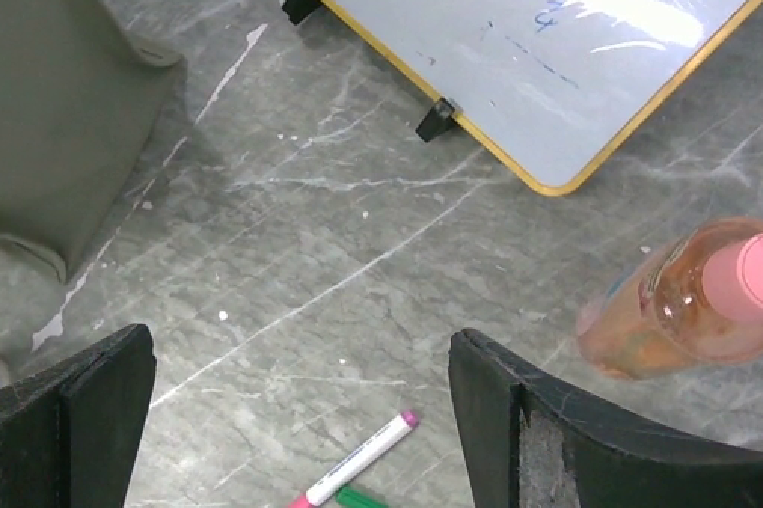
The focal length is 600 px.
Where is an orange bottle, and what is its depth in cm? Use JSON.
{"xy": [709, 299], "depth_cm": 22.4}
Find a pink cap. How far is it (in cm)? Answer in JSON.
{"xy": [750, 276], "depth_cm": 19.8}
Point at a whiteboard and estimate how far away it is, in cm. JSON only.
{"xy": [555, 21], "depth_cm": 36.0}
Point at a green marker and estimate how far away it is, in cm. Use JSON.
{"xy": [358, 502], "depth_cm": 39.8}
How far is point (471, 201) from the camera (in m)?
0.425
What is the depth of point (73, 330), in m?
0.476
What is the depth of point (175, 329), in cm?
45.7
